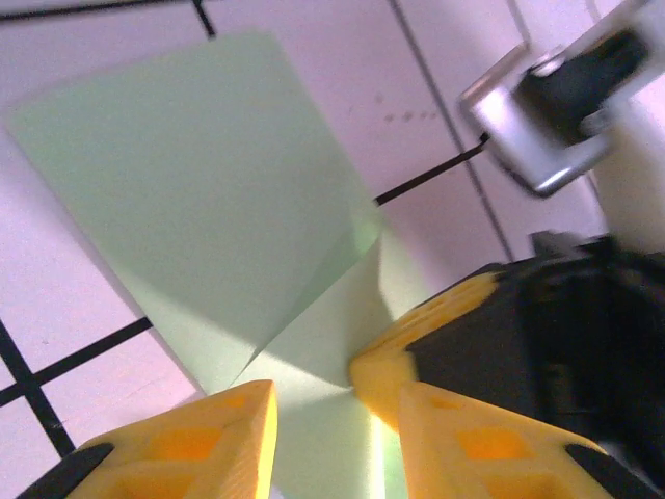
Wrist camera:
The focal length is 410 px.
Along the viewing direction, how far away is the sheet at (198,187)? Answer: ~14.2 cm
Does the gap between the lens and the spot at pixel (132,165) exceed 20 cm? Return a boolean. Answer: false
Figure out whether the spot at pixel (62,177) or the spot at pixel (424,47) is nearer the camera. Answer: the spot at pixel (62,177)
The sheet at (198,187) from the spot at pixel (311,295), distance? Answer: ~5.6 cm
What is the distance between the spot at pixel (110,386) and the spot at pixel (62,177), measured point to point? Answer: ~6.4 cm
